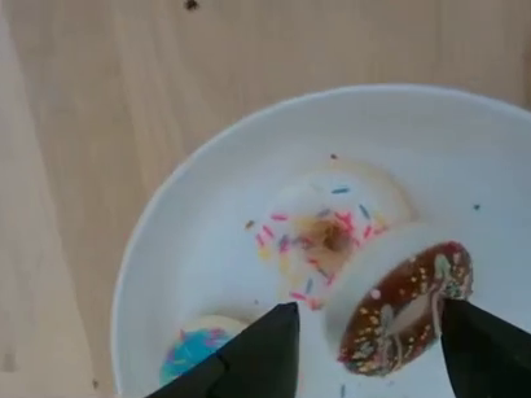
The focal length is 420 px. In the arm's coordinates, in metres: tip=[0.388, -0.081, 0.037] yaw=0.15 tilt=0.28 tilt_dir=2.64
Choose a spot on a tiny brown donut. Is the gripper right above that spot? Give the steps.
Tiny brown donut: pixel (406, 309)
Spot straight below the gripper: (367, 310)
Offset right in the picture ~ 0.010 m
Offset up in the picture ~ -0.001 m
Picture right, in the arm's axes = (cos(yaw), sin(yaw)) = (cos(0.15), sin(0.15)) = (0.989, 0.149)
Picture up, in the arm's axes = (-sin(yaw), cos(yaw)) = (-0.149, 0.989)
Move = offset right * picture right + offset up * picture up = 0.010 * (0.989, 0.149) + (-0.001) * (-0.149, 0.989) = (0.010, 0.001) m
Goal = tip + move = (0.388, -0.081) + (0.010, 0.001) = (0.398, -0.080) m
Length of the move = sqrt(0.010**2 + 0.001**2) = 0.010 m
Lined up (within 0.02 m)? 0.010 < 0.02, so yes
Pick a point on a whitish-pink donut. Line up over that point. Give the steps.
Whitish-pink donut: pixel (323, 236)
Spot straight below the gripper: (367, 310)
Offset right in the picture ~ -0.016 m
Offset up in the picture ~ 0.016 m
Picture right, in the arm's axes = (cos(yaw), sin(yaw)) = (cos(0.15), sin(0.15)) = (0.989, 0.149)
Picture up, in the arm's axes = (-sin(yaw), cos(yaw)) = (-0.149, 0.989)
Move = offset right * picture right + offset up * picture up = -0.016 * (0.989, 0.149) + 0.016 * (-0.149, 0.989) = (-0.018, 0.013) m
Goal = tip + move = (0.388, -0.081) + (-0.018, 0.013) = (0.370, -0.068) m
Length of the move = sqrt((-0.018)**2 + 0.013**2) = 0.022 m
Lined up before the move (within 0.02 m)? 0.022 >= 0.02, so no
